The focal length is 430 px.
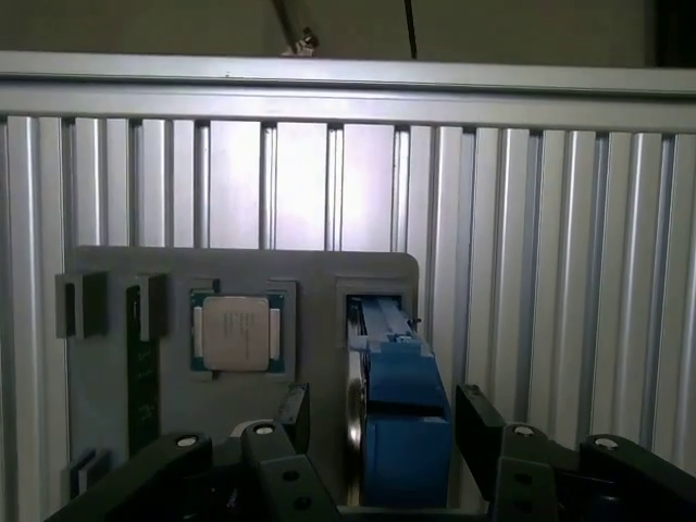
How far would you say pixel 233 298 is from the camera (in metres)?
0.23

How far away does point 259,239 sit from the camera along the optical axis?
247mm

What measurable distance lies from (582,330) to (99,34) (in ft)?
3.67

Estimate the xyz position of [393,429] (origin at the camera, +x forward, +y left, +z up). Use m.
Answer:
(0.103, -0.011, -0.039)

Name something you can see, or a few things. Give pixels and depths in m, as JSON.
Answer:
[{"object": "fixture", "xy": [317, 273], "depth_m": 0.241}, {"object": "square silver chip", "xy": [237, 332], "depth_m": 0.231}, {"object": "green circuit strip", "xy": [139, 381], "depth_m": 0.229}, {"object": "disk", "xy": [397, 413], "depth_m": 0.108}]

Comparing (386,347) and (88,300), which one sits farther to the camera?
(88,300)

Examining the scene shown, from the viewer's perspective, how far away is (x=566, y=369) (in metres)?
0.25

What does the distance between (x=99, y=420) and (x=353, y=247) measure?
18.0cm

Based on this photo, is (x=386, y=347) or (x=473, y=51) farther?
(x=473, y=51)

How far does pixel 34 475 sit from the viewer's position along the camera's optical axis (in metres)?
0.26

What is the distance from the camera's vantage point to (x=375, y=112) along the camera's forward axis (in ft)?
0.79

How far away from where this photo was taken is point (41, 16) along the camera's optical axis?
940mm

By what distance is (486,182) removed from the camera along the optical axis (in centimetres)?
24.6

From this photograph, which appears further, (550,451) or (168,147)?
(168,147)

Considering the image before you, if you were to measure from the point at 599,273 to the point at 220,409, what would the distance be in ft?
0.77

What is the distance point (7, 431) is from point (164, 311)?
0.421 ft

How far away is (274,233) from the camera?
9.69 inches

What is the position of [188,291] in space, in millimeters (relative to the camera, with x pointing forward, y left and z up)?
(238, 89, -14)
